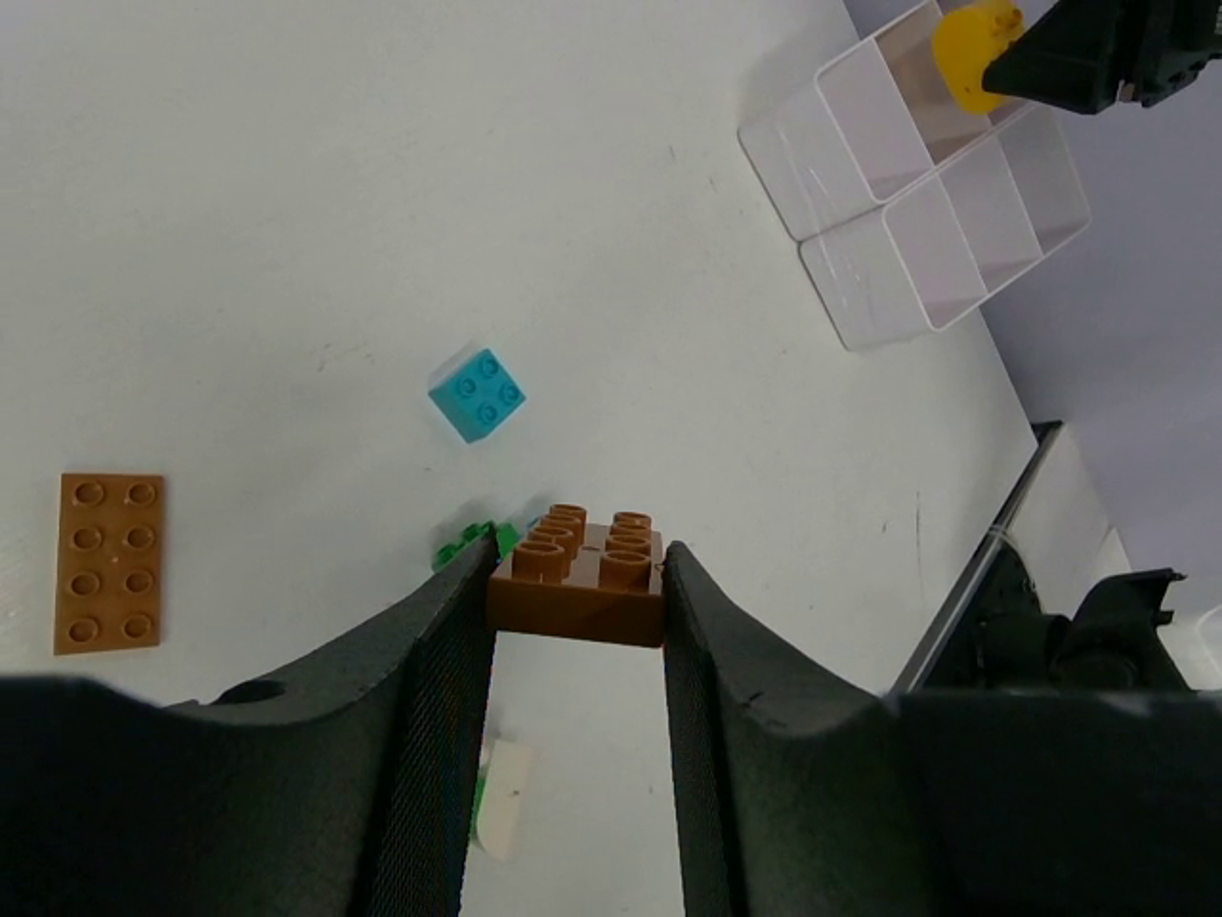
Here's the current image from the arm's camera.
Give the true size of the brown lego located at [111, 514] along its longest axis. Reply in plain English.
Around 0.062 m, longest side.
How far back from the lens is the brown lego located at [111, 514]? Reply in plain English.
0.268 m.
